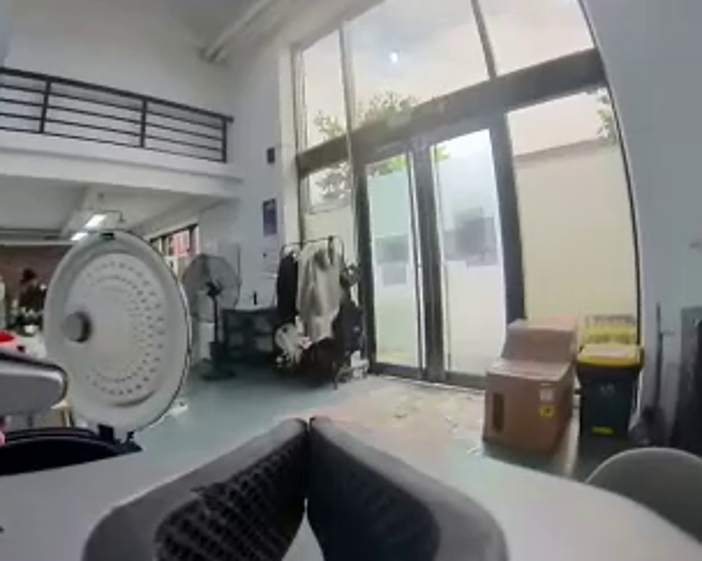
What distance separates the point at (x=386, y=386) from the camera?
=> 3.58 m, roughly.
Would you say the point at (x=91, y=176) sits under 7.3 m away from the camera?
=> Yes
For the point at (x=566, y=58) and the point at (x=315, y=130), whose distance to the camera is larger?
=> Probably the point at (x=315, y=130).
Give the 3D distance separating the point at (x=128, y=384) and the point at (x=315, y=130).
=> ~4.72 m
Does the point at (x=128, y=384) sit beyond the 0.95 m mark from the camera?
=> No
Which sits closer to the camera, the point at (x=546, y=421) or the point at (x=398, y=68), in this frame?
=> It's the point at (x=546, y=421).
